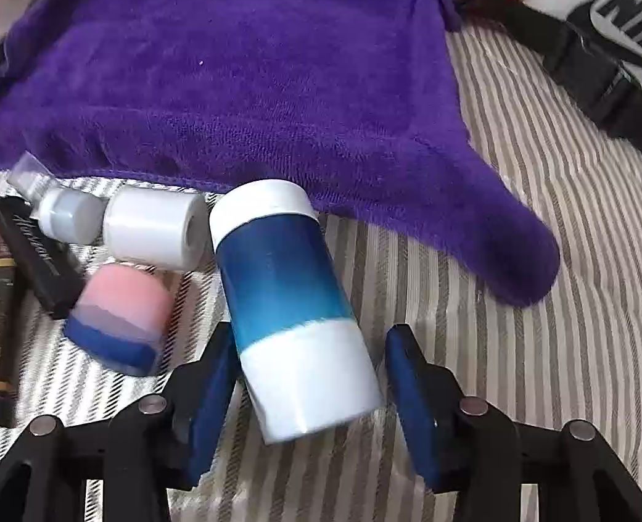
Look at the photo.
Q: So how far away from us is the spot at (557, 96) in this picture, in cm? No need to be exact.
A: Approximately 20 cm
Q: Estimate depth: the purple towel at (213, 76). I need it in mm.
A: Approximately 187 mm
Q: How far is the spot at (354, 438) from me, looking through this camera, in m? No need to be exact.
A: Approximately 0.11 m
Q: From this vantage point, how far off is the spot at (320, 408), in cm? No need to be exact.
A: Approximately 9 cm
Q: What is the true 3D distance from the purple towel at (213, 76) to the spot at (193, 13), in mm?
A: Approximately 97 mm
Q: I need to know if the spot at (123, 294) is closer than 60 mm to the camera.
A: No
